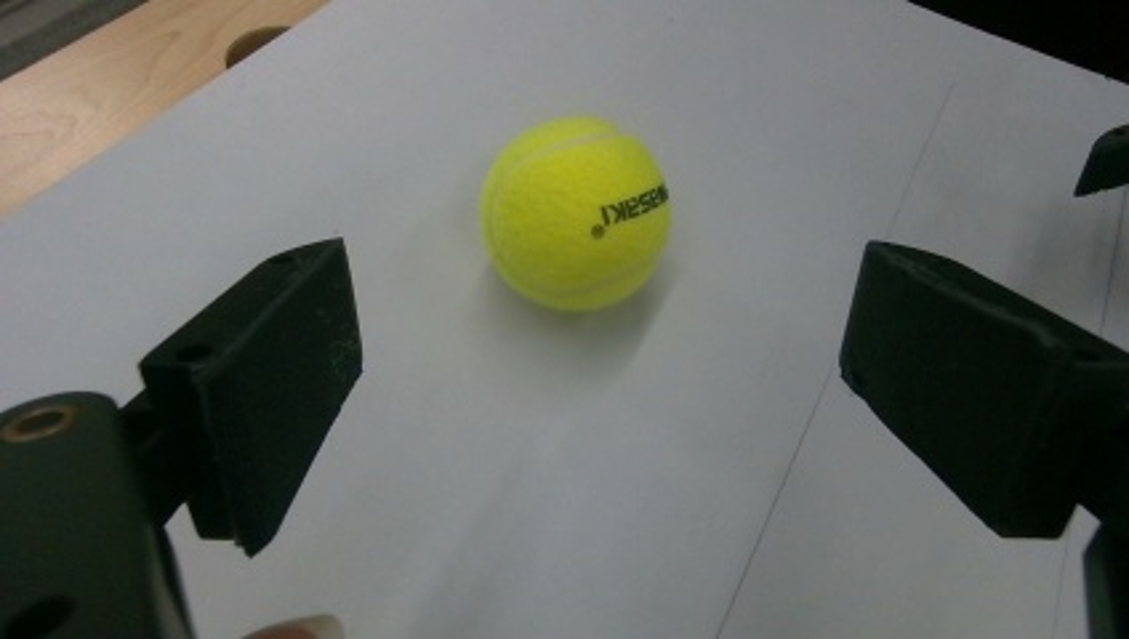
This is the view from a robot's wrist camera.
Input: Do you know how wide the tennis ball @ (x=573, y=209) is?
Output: about 6.3 centimetres
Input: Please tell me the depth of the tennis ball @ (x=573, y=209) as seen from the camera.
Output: about 17.5 centimetres
